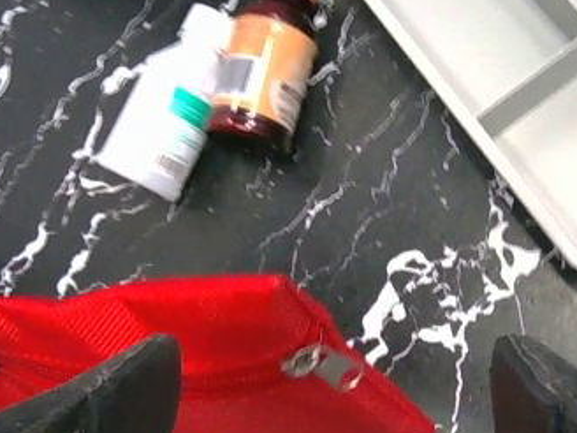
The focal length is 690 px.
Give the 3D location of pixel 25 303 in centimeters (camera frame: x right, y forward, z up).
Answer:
(-6.8, 18.8, -2.3)

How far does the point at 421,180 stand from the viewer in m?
0.346

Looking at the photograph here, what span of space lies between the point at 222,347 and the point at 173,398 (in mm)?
28

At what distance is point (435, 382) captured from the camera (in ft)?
1.046

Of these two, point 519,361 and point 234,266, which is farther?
point 234,266

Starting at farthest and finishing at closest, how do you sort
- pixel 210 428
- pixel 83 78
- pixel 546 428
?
pixel 83 78 > pixel 210 428 > pixel 546 428

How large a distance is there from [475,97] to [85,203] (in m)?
0.232

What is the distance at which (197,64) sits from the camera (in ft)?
1.218

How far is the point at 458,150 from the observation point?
13.48 inches

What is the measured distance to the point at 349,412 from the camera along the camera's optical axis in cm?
20.7

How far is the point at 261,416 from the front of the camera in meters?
0.206

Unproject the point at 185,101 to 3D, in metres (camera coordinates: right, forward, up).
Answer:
(-0.051, 0.366, 0.058)

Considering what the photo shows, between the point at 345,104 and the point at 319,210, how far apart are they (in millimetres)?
59

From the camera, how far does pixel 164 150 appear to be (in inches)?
14.39

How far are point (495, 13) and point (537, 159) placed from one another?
82 millimetres

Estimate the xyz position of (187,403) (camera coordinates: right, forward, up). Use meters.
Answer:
(-0.029, 0.199, -0.054)

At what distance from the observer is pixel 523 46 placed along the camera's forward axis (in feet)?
1.115

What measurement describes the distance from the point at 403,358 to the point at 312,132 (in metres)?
0.130

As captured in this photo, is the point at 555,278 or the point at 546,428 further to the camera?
the point at 555,278

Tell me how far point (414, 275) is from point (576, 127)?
10.5 centimetres

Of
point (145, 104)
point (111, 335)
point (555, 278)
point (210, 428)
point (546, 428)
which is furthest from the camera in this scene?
point (145, 104)

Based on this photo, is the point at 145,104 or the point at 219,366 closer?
the point at 219,366

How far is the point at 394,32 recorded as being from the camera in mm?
333
